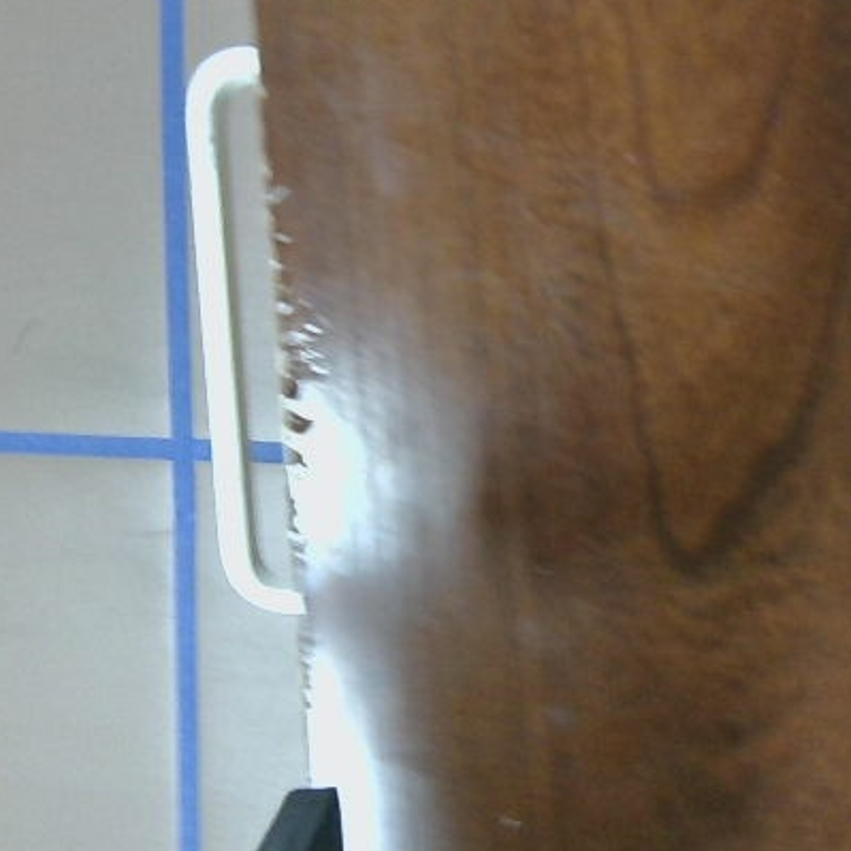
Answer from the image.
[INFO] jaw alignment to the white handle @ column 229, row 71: left 11.0 centimeters and up 15.2 centimeters
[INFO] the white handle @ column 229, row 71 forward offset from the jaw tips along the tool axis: 14.4 centimeters
